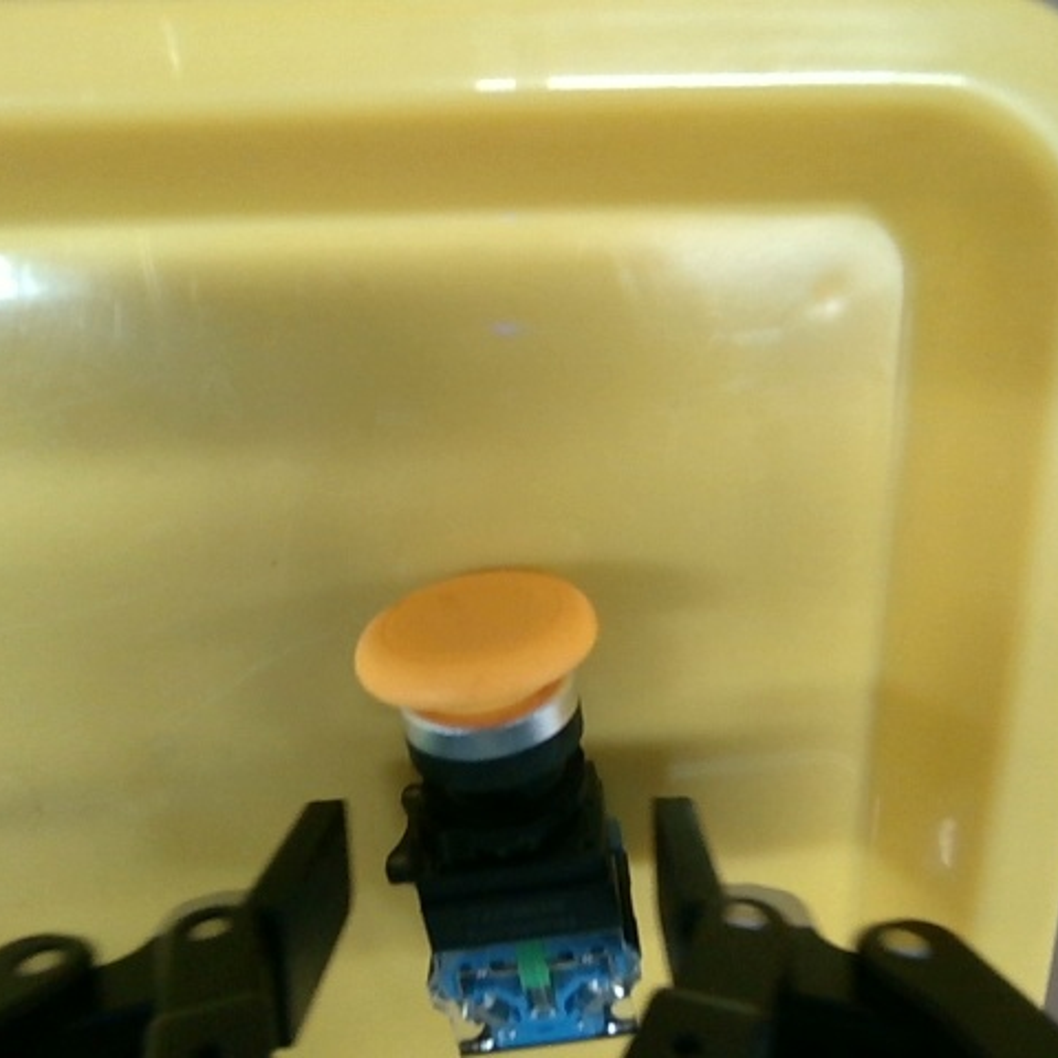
Q: Camera-frame coordinates of the yellow button (x right, y down, z forward), in m?
A: -0.013, 0.019, 0.134
